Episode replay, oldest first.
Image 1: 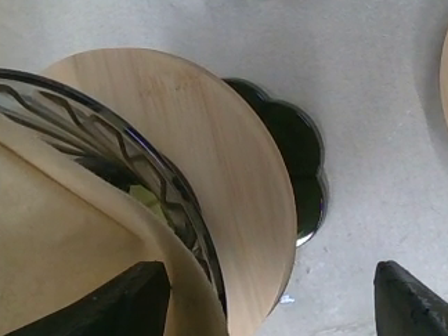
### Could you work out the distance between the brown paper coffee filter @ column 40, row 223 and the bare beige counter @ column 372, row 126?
15.8 centimetres

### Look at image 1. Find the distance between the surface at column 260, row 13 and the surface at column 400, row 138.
8.9 centimetres

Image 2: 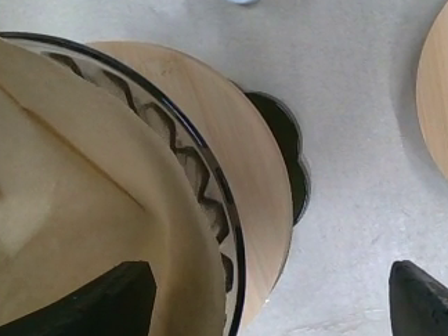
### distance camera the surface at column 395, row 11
24.5 centimetres

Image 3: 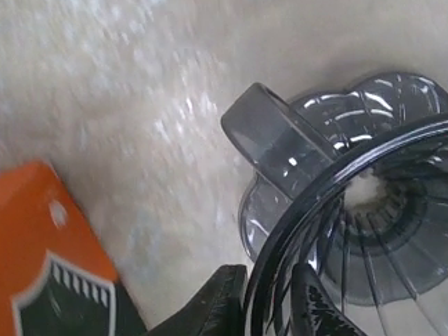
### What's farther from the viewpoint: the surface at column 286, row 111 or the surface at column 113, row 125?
the surface at column 113, row 125

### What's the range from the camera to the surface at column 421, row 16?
18.1 centimetres

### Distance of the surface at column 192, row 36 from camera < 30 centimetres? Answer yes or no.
yes

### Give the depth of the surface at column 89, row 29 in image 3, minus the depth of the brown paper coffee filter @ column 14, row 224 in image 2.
4.2 centimetres

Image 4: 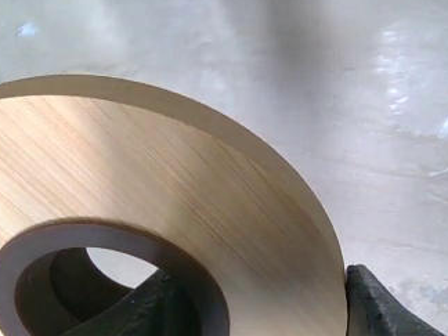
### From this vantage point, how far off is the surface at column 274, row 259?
12.1 centimetres

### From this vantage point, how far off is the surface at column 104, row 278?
16.4 centimetres

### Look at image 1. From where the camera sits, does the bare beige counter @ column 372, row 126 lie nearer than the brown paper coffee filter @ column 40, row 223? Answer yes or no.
no

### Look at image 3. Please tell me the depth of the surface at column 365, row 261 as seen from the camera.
17.6 centimetres

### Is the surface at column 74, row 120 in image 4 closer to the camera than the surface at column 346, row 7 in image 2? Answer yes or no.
yes

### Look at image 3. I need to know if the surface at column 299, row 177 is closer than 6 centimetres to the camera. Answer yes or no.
no

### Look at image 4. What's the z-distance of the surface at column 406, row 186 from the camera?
25.1 centimetres

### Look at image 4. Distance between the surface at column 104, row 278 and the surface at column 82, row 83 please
7.0 centimetres

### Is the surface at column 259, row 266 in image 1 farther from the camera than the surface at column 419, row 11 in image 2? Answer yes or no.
no

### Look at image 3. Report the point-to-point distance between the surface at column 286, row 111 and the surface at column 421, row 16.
8.4 centimetres

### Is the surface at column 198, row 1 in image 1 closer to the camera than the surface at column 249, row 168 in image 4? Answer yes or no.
no

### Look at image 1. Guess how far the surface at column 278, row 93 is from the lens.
26.3 centimetres

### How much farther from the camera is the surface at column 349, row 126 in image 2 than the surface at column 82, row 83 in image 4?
14.7 centimetres

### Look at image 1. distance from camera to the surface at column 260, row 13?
25.8 centimetres

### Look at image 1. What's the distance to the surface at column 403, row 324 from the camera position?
10.7 centimetres

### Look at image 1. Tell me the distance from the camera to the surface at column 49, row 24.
30.7 centimetres

